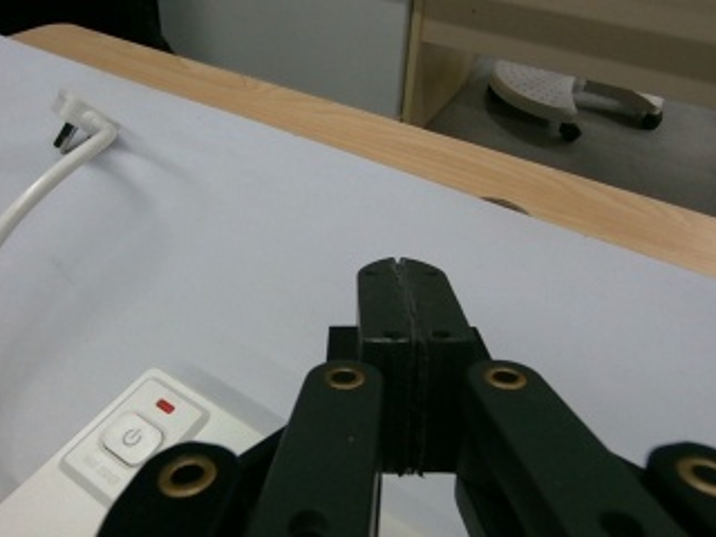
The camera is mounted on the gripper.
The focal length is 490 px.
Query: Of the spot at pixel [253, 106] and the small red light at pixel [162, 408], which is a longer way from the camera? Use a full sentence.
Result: Of the spot at pixel [253, 106] and the small red light at pixel [162, 408], the one sitting further away is the spot at pixel [253, 106].
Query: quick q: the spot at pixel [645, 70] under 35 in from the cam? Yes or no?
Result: no
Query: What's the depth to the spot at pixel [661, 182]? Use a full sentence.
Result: Seen from the camera, the spot at pixel [661, 182] lies at a depth of 148.6 cm.
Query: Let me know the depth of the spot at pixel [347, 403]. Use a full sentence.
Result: The depth of the spot at pixel [347, 403] is 6.6 cm.
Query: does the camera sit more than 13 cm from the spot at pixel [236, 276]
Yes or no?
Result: yes
